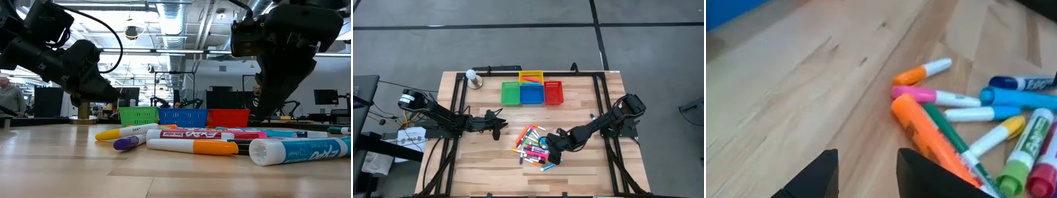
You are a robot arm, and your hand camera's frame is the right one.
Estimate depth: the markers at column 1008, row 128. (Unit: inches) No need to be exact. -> Its depth is about 11 inches.
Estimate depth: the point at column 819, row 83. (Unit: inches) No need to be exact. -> Depth: 9 inches.
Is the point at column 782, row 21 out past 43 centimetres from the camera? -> No
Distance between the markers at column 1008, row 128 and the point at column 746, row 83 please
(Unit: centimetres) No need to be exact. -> Looks like 21 centimetres.
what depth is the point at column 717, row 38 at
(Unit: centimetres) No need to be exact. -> Looks like 22 centimetres.
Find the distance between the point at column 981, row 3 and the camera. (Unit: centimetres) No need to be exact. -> Somewhere near 50 centimetres.
